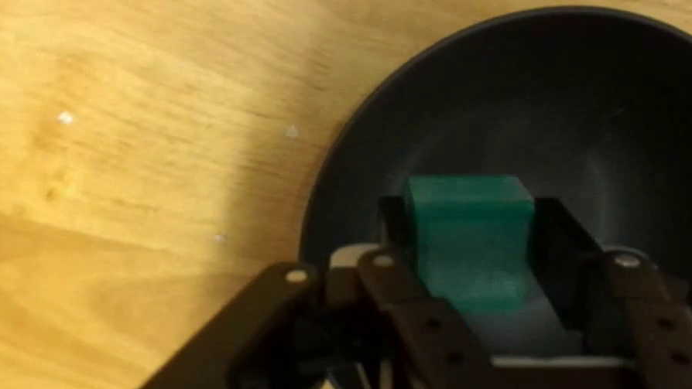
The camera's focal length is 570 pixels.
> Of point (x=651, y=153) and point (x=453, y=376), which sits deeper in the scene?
point (x=651, y=153)
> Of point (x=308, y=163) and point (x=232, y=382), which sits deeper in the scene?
point (x=308, y=163)
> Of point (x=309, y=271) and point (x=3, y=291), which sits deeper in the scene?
point (x=3, y=291)
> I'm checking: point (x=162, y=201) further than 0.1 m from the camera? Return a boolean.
true
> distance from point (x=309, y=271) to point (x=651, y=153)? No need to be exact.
~0.17 m
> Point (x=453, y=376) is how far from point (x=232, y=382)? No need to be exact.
~0.03 m
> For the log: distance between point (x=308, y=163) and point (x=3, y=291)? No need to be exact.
~0.15 m
